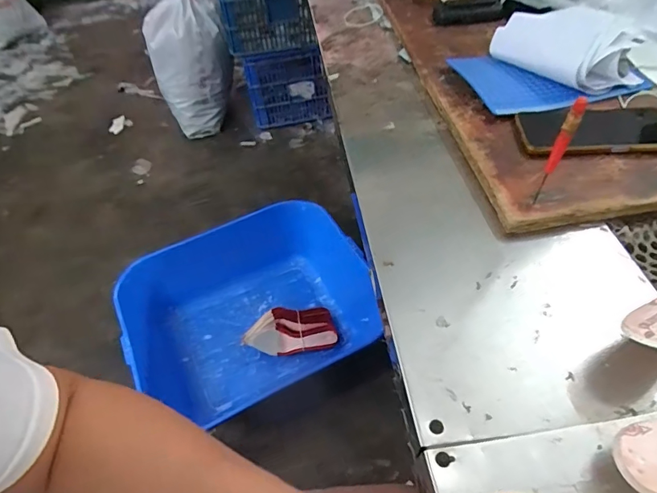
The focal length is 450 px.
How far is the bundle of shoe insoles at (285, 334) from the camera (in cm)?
115.7
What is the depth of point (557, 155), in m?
0.395
